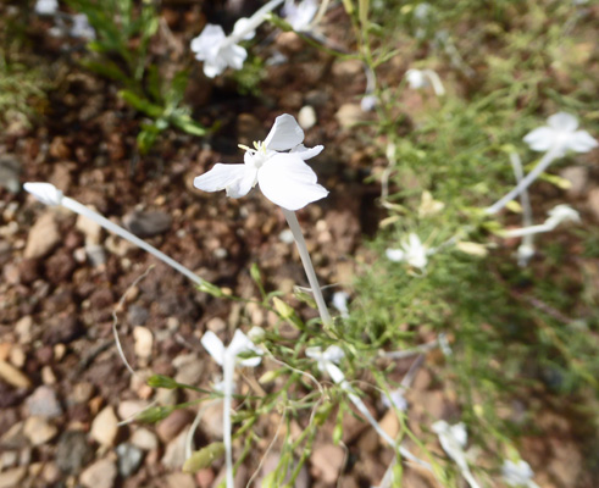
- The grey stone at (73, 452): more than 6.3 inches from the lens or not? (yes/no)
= Yes
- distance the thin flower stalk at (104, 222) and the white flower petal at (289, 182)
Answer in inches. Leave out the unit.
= 2.1
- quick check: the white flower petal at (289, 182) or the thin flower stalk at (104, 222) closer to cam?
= white flower petal
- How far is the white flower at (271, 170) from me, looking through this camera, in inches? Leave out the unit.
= 4.7
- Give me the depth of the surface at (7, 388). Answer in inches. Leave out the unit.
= 8.2
